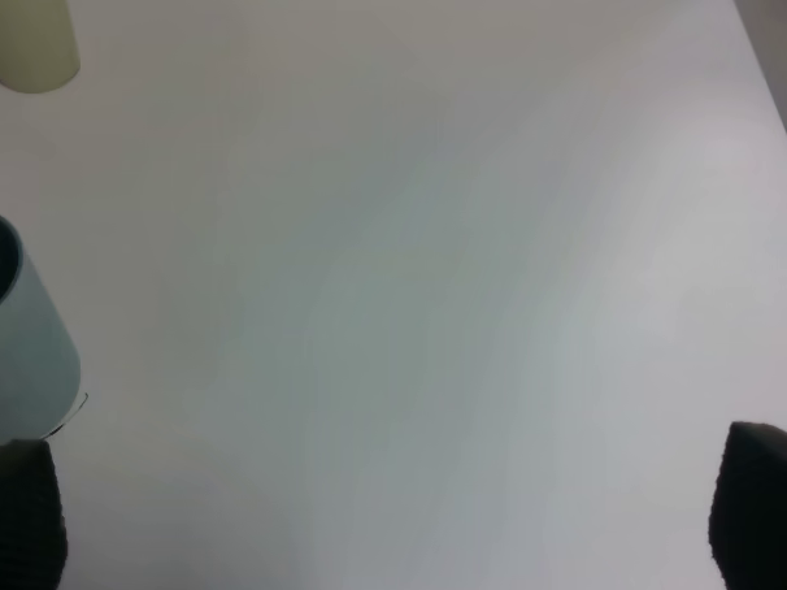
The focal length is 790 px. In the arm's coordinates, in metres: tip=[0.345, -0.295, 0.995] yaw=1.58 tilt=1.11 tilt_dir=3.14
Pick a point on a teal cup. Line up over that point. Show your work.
Teal cup: pixel (1, 346)
Going straight down, the gripper lands: below the image
Error right in the image ≈ -0.113 m
Error up in the image ≈ 0.102 m
Image right, in the arm's axes = (cos(yaw), sin(yaw)) = (cos(1.58), sin(1.58)) = (-0.009, 1.000)
Image up, in the arm's axes = (-sin(yaw), cos(yaw)) = (-1.000, -0.009)
Move = error right * image right + error up * image up = -0.113 * (-0.009, 1.000) + 0.102 * (-1.000, -0.009) = (-0.101, -0.114) m
New position = tip + move = (0.345, -0.295) + (-0.101, -0.114) = (0.244, -0.409) m
Distance to move = sqrt((-0.101)^2 + (-0.114)^2) = 0.152 m
Already lined up (within 0.02 m)? 0.152 >= 0.02, so no
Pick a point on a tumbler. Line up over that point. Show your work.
Tumbler: pixel (29, 42)
Going straight down, the gripper lands: below the image
Error right in the image ≈ -0.165 m
Error up in the image ≈ 0.315 m
Image right, in the arm's axes = (cos(yaw), sin(yaw)) = (cos(1.58), sin(1.58)) = (-0.009, 1.000)
Image up, in the arm's axes = (-sin(yaw), cos(yaw)) = (-1.000, -0.009)
Move = error right * image right + error up * image up = -0.165 * (-0.009, 1.000) + 0.315 * (-1.000, -0.009) = (-0.314, -0.168) m
New position = tip + move = (0.345, -0.295) + (-0.314, -0.168) = (0.031, -0.463) m
Distance to move = sqrt((-0.314)^2 + (-0.168)^2) = 0.356 m
Already lined up (within 0.02 m)? 0.356 >= 0.02, so no
